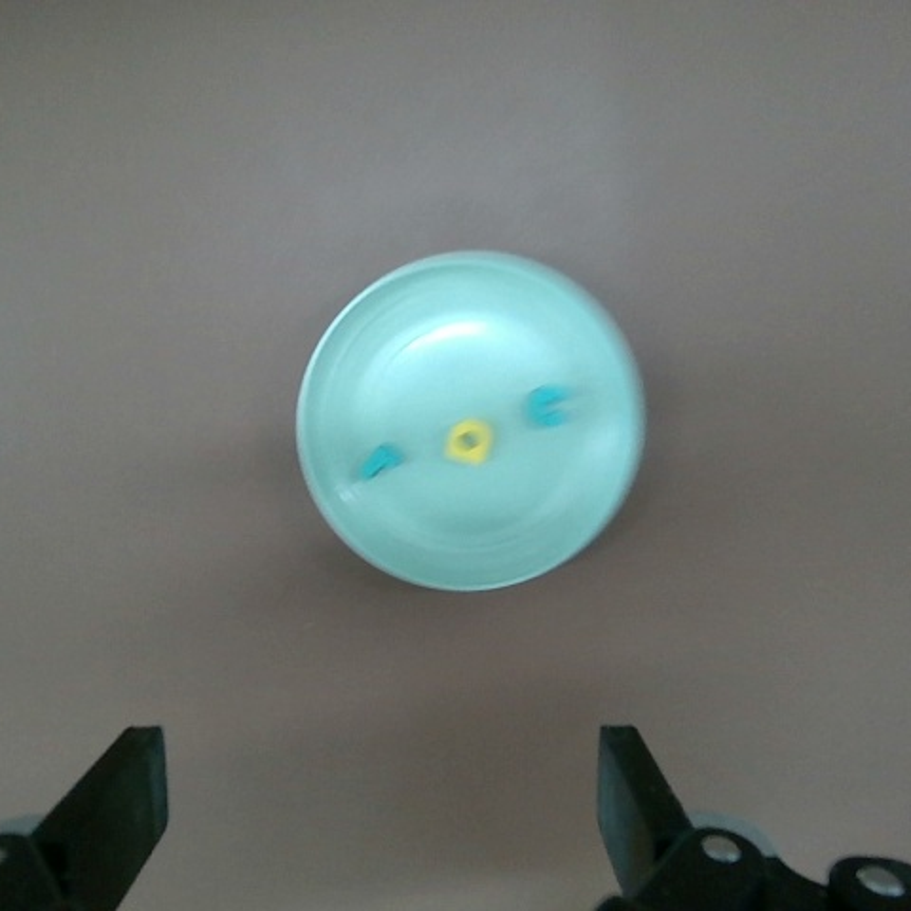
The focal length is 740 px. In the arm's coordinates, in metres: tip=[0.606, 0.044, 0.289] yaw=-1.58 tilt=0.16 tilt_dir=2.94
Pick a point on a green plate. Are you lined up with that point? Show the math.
Green plate: at (473, 397)
Going straight down, the gripper lands at: (428, 448)
Offset right in the image ≈ 0.028 m
Offset up in the image ≈ 0.031 m
Image right, in the arm's axes = (cos(yaw), sin(yaw)) = (cos(-1.58), sin(-1.58)) = (-0.009, -1.000)
Image up, in the arm's axes = (-sin(yaw), cos(yaw)) = (1.000, -0.009)
Move = offset right * image right + offset up * image up = 0.028 * (-0.009, -1.000) + 0.031 * (1.000, -0.009) = (0.031, -0.028) m
Goal = tip + move = (0.606, 0.044) + (0.031, -0.028) = (0.637, 0.016) m
Length of the move = sqrt(0.031^2 + (-0.028)^2) = 0.042 m
Lined up (within 0.02 m)? 0.042 >= 0.02, so no
